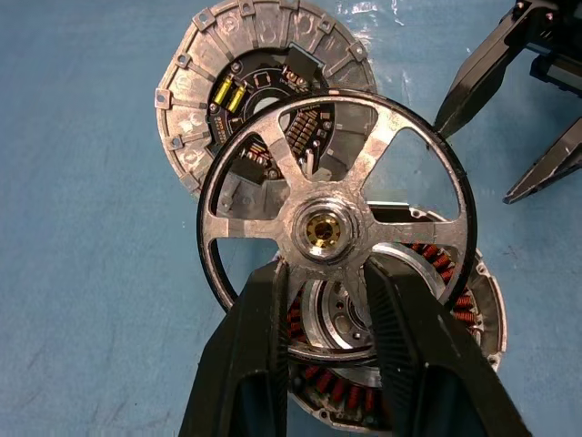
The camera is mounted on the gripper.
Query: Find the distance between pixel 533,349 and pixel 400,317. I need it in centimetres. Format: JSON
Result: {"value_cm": 13.4}
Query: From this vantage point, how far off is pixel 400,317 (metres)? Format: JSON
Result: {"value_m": 0.071}
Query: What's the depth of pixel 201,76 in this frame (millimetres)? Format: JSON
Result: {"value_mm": 137}
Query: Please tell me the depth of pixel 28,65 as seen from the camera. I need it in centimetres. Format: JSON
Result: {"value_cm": 27.6}
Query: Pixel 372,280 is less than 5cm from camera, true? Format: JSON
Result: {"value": false}
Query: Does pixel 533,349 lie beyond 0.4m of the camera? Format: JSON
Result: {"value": false}
